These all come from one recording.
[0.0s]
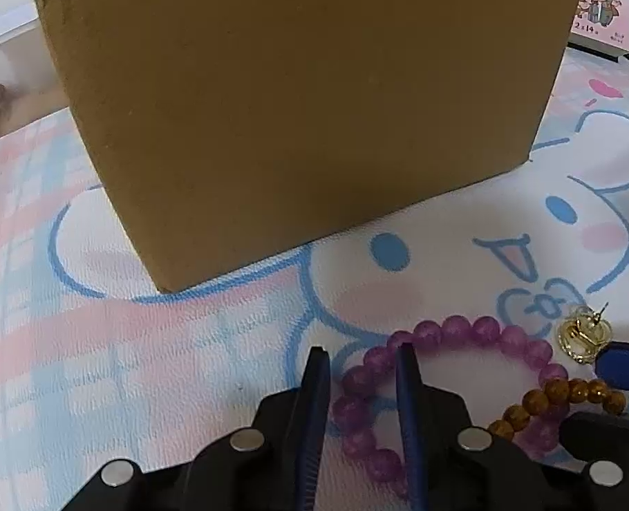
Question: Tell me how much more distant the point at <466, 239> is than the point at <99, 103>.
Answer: 74 millimetres, approximately.

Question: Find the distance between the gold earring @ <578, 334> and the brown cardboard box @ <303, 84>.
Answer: They're about 122 millimetres apart.

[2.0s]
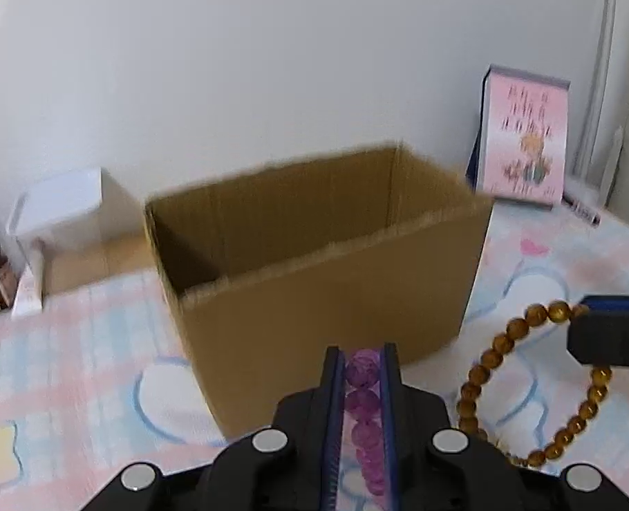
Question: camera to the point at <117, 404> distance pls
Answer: 246 millimetres from the camera.

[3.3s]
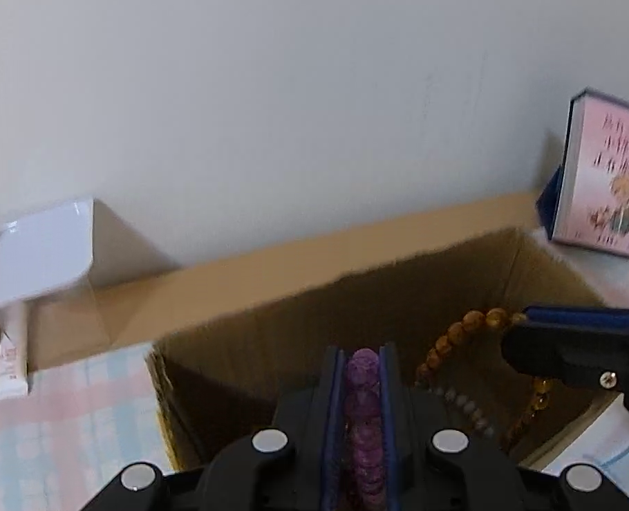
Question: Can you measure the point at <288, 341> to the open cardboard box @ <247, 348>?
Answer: roughly 17 millimetres

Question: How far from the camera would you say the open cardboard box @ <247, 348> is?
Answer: Roughly 161 millimetres from the viewpoint.

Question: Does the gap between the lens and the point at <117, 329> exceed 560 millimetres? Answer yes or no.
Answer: no

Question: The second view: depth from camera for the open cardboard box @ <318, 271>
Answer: Maybe 185 millimetres.

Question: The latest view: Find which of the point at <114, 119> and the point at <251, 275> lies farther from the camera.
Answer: The point at <251, 275> lies farther out.

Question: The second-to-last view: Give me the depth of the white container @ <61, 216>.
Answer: About 305 millimetres from the camera.

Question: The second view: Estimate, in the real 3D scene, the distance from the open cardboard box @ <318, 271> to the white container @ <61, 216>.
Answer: Roughly 246 millimetres in a straight line.

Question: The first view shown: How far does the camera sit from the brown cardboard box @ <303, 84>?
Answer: Looks like 108 millimetres.

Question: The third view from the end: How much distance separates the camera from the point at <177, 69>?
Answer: Roughly 90 millimetres from the viewpoint.

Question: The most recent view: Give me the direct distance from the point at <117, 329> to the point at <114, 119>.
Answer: Roughly 153 millimetres in a straight line.

